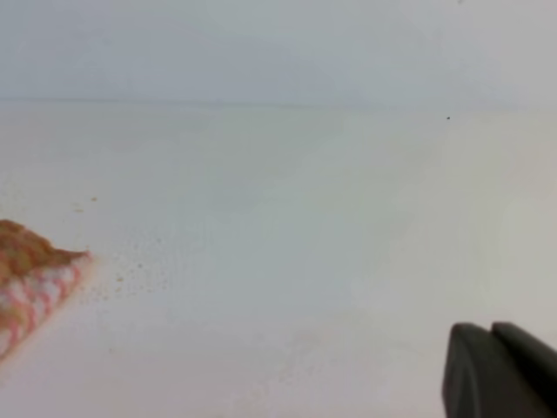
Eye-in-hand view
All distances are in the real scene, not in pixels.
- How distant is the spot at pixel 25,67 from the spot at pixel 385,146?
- roughly 36.3cm
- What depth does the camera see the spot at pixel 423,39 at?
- The depth is 54.1cm.
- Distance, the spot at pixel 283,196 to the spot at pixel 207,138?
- Just about 11.3cm.
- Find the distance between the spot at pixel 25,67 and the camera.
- It's about 52.7cm away.
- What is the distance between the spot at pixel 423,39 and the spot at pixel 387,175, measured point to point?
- Somewhere around 16.1cm.
